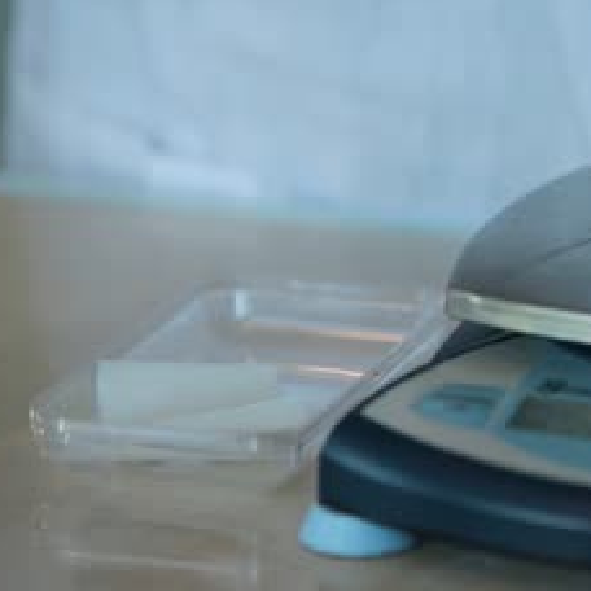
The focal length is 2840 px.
Q1. Estimate, in the real 3D scene, the distance from the clear plastic tray located at [255, 377] to the surface at [309, 29].
A1. ~0.287 m

Q2. How far from the camera would you say the surface at [550, 123] is?
A2. ~1.046 m

Q3. How far back from the lens is the clear plastic tray located at [255, 377]?
A3. ~0.811 m

Q4. Checking: how far is the surface at [229, 333] from my camera right now?
A4. ~0.898 m

